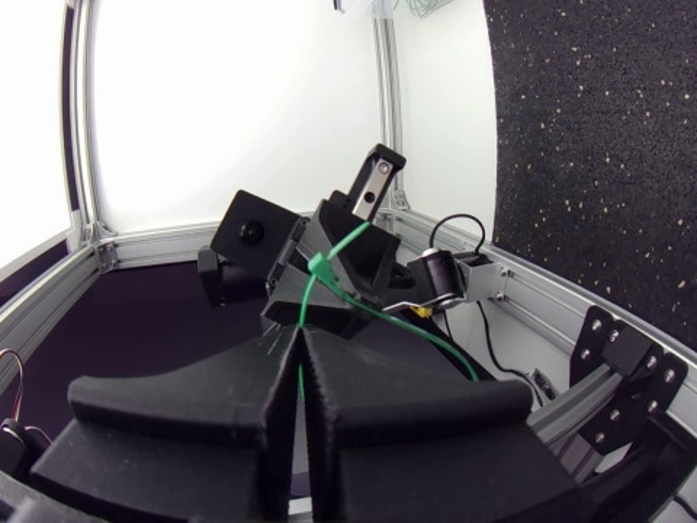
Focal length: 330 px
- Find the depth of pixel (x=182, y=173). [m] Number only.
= 0.664
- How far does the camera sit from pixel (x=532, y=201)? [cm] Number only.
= 41.4
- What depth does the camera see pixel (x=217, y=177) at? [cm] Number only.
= 69.6
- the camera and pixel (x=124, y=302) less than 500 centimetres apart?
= Yes.
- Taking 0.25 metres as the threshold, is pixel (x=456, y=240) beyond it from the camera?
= Yes.
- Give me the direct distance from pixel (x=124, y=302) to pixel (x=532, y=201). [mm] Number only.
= 3176
